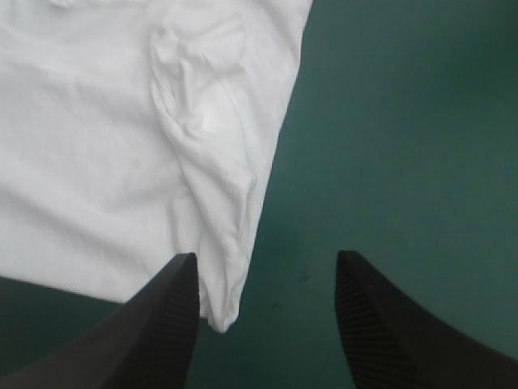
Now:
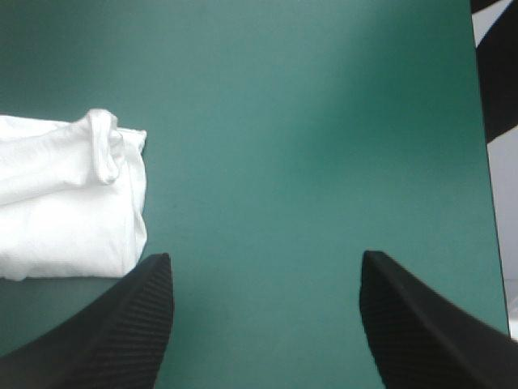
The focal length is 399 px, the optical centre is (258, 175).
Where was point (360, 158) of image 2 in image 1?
out of view
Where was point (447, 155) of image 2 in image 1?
out of view
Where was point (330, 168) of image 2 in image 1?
[512, 92]
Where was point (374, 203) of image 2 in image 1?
out of view
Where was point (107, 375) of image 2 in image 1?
on the gripper
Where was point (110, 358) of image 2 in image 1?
on the gripper
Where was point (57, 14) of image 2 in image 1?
out of view
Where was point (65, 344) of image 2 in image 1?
on the gripper
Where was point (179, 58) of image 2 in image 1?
out of view
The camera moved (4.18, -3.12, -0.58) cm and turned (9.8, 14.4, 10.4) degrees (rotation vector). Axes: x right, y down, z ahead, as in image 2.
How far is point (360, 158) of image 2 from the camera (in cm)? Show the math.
Same point in image 1: out of view, so can't triangulate
Depth ≈ 42.1 cm
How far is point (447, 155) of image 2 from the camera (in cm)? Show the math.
Same point in image 1: out of view, so can't triangulate
Depth ≈ 45.0 cm
